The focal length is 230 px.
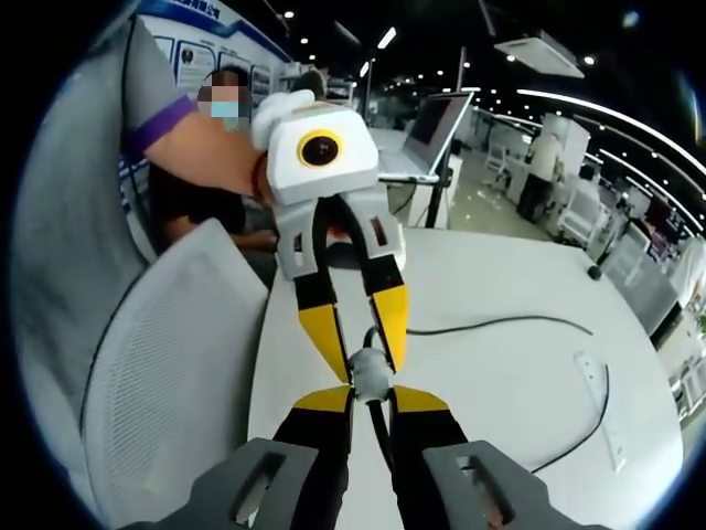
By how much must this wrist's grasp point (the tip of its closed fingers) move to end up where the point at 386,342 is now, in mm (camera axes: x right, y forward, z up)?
(10, 2, 24)

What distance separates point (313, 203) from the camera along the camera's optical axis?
16.4cm

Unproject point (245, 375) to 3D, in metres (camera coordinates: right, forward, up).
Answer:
(-0.166, 0.282, -0.144)

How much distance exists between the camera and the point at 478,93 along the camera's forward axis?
144.12 inches

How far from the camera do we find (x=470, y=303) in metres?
0.410

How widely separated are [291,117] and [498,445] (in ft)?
1.305

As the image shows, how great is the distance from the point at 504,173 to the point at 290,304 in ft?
15.605

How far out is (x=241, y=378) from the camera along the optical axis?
273 mm

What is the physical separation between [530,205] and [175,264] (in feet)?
13.173

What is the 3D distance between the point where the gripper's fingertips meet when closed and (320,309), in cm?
5.0

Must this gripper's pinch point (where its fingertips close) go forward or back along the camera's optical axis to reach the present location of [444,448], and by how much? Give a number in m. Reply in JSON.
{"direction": "back", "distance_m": 0.071}

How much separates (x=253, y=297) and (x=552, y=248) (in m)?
0.930

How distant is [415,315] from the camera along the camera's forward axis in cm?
37.9

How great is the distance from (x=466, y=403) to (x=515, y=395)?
0.298 feet

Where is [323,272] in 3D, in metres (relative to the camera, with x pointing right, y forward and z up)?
(-0.024, 0.143, 0.002)

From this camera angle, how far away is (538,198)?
8.898ft

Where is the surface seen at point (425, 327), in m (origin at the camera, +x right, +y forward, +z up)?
(0.101, 0.360, -0.084)

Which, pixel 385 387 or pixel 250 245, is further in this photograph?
pixel 250 245

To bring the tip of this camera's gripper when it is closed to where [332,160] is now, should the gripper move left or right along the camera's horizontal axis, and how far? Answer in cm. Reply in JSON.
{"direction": "left", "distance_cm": 2.2}

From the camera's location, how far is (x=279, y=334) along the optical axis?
327 mm

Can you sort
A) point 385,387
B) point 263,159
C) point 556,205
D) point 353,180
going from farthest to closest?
point 556,205, point 263,159, point 353,180, point 385,387

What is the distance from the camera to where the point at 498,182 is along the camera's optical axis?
3796 millimetres

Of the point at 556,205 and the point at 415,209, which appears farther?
the point at 556,205

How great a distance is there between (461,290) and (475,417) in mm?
252

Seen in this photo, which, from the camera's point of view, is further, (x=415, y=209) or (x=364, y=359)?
(x=415, y=209)

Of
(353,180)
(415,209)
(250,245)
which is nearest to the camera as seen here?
(353,180)

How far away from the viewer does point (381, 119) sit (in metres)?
3.906
